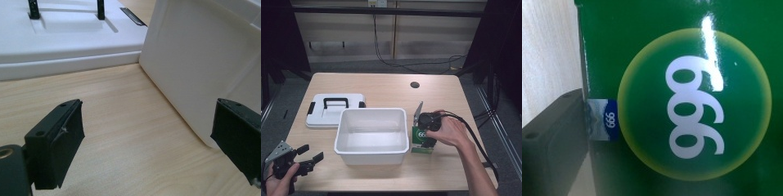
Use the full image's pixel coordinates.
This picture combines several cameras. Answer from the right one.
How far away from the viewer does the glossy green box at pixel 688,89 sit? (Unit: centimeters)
7.7

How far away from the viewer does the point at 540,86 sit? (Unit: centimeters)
16.3

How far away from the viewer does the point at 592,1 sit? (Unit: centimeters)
7.2

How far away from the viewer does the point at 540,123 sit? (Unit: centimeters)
7.2

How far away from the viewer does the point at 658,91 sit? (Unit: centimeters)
7.8

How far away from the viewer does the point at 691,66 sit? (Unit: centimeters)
7.5

